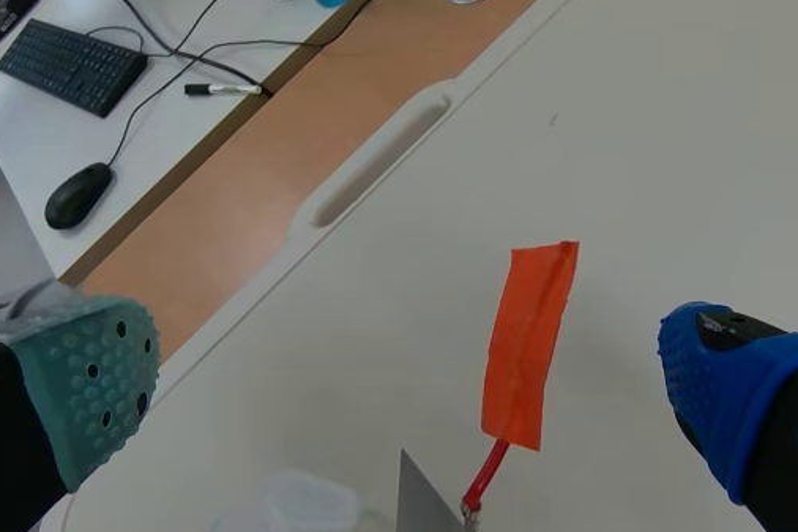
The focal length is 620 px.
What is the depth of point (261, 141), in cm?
75.5
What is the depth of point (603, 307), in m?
0.256
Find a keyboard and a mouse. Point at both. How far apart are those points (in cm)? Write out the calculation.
Keyboard: at (87, 71), depth ≈ 95.4 cm
Mouse: at (73, 201), depth ≈ 79.4 cm
Offset in the image plane ≈ 24.6 cm
Depth offset = 95.4 − 79.4 = 16.0 cm
Total distance = √(offset in the image plane² + depth offset²) = √(24.6² + 16.0²) = 29.3 cm
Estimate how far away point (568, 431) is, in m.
0.238
